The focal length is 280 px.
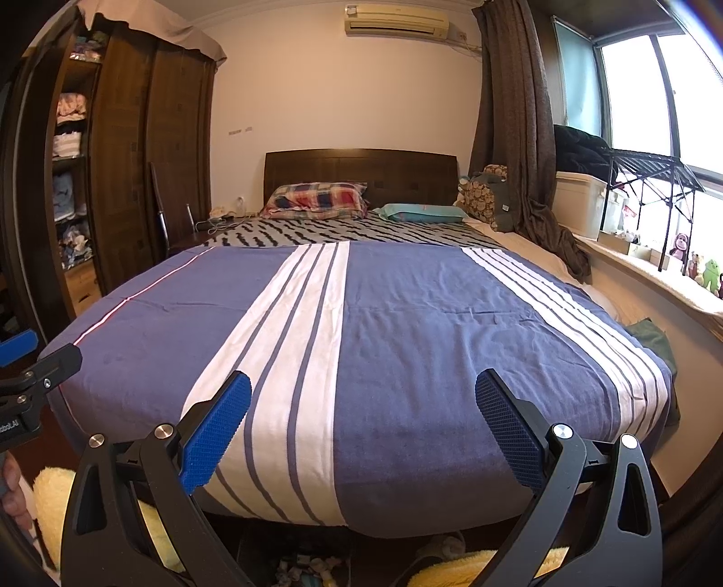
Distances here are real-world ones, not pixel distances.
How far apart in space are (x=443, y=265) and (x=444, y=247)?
24.3cm

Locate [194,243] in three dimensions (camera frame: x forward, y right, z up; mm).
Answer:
(1479, -1022, 335)

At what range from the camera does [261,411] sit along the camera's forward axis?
0.295 meters

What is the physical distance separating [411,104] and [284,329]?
2057 mm

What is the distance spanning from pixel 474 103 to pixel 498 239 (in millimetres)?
1308

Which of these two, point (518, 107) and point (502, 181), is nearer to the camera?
point (518, 107)

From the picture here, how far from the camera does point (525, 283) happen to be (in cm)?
72.0

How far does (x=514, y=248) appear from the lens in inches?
45.60

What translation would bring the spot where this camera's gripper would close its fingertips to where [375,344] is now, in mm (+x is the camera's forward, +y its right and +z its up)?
(300, 21, -36)

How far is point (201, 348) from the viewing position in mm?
407

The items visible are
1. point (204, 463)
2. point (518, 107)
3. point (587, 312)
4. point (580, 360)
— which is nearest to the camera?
point (204, 463)

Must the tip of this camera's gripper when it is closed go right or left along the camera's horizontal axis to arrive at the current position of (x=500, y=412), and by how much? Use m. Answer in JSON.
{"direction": "right", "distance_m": 0.050}

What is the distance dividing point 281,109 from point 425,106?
3.688ft

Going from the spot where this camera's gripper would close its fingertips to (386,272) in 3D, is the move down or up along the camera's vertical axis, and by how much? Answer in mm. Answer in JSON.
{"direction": "up", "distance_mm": 103}

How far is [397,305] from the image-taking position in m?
0.565

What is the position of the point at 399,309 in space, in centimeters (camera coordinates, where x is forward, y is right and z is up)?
(54.3, 7.6, -2.4)

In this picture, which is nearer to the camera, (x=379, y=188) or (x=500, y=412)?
(x=500, y=412)

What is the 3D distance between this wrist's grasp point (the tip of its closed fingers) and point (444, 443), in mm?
212

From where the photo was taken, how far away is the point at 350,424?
0.288m

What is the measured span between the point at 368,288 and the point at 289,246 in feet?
1.740

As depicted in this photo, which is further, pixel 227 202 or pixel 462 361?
pixel 227 202

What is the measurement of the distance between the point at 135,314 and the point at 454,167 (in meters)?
2.128

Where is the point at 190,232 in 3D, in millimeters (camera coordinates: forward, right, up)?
(1721, -1242, 476)

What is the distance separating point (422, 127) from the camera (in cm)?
181.2

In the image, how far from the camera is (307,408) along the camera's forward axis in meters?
0.303

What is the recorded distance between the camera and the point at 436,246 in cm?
105.8

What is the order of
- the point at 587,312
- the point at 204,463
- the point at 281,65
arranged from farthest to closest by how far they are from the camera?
1. the point at 281,65
2. the point at 587,312
3. the point at 204,463
